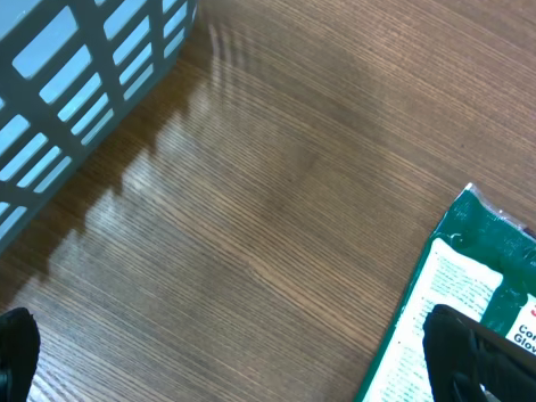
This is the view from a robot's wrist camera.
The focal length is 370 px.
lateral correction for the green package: 183 millimeters right
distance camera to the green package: 256 millimeters
